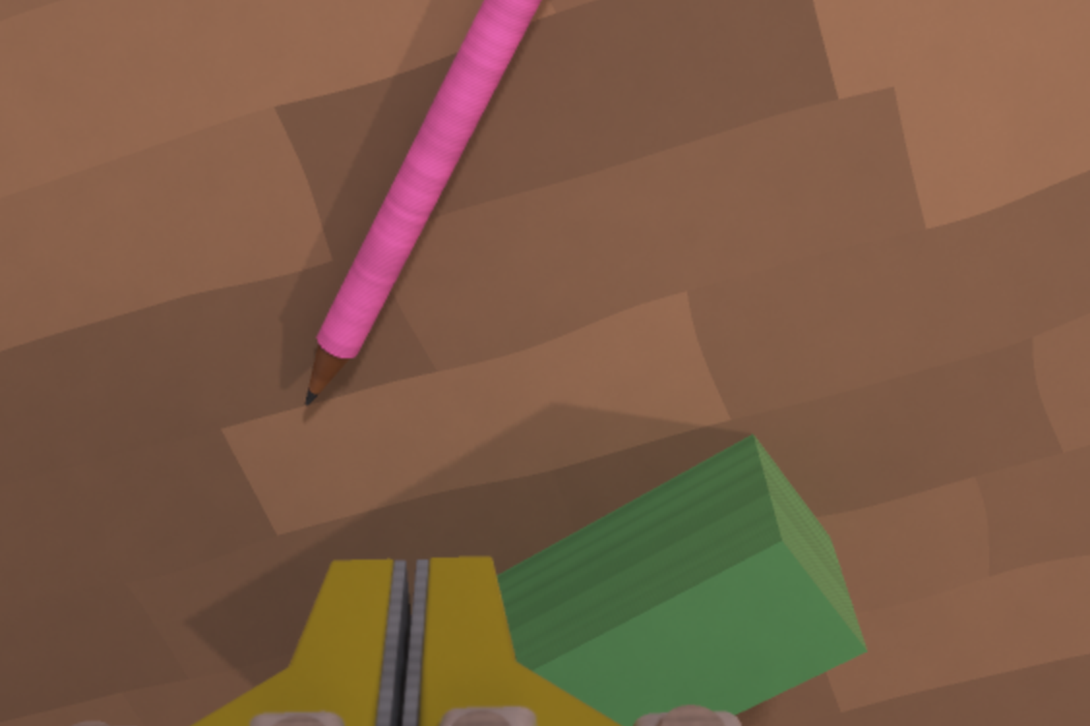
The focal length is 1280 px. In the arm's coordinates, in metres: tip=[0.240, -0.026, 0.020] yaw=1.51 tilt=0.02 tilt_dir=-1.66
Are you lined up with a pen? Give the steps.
Pen: at (454, 115)
Spot straight below the gripper: (471, 184)
Offset right in the picture ≈ -0.002 m
Offset up in the picture ≈ 0.015 m
Picture right, in the arm's axes = (cos(yaw), sin(yaw)) = (cos(1.51), sin(1.51)) = (0.061, 0.998)
Picture up, in the arm's axes = (-sin(yaw), cos(yaw)) = (-0.998, 0.061)
Move = offset right · picture right + offset up · picture up = -0.002 · (0.061, 0.998) + 0.015 · (-0.998, 0.061) = (-0.015, -0.001) m
Goal = tip + move = (0.240, -0.026) + (-0.015, -0.001) = (0.225, -0.027) m
Length of the move = √((-0.015)² + (-0.001)²) = 0.015 m
Lined up (within 0.02 m)? 0.015 < 0.02, so yes
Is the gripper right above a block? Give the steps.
Block: at (688, 597)
Spot straight below the gripper: (471, 184)
Offset right in the picture ≈ 0.036 m
Offset up in the picture ≈ -0.064 m
Picture right, in the arm's axes = (cos(yaw), sin(yaw)) = (cos(1.51), sin(1.51)) = (0.061, 0.998)
Picture up, in the arm's axes = (-sin(yaw), cos(yaw)) = (-0.998, 0.061)
Move = offset right · picture right + offset up · picture up = 0.036 · (0.061, 0.998) + (-0.064) · (-0.998, 0.061) = (0.066, 0.032) m
Goal = tip + move = (0.240, -0.026) + (0.066, 0.032) = (0.306, 0.006) m
Length of the move = √(0.066² + 0.032²) = 0.073 m
Lined up (within 0.02 m)? 0.073 ≥ 0.02, so no
